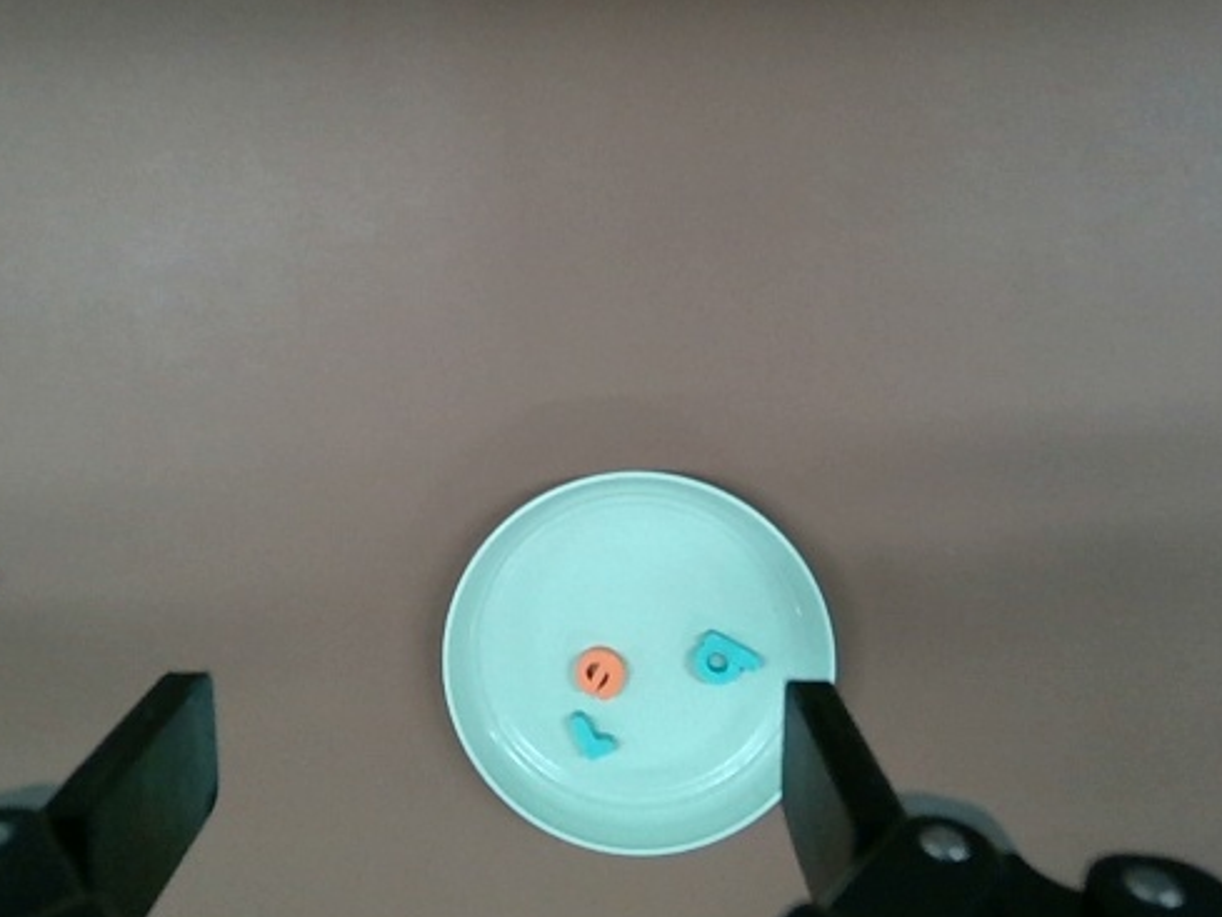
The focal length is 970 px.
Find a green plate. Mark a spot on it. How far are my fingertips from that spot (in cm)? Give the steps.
Where the fingertips would meet: pixel (507, 700), depth ≈ 16.4 cm
Green plate: pixel (541, 620), depth ≈ 50.8 cm
Forward = object depth - fingertip depth = 50.8 - 16.4 = 34.4 cm
Right of the fingertips ≈ -0.5 cm
Down from the fingertips ≈ 8.3 cm
Total distance = sqrt(forward^2 + right^2 + down^2) = sqrt(34.4^2 + (-0.5)^2 + 8.3^2) = 35.4 cm
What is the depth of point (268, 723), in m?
0.526
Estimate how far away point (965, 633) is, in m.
0.500
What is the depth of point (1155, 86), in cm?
48.2
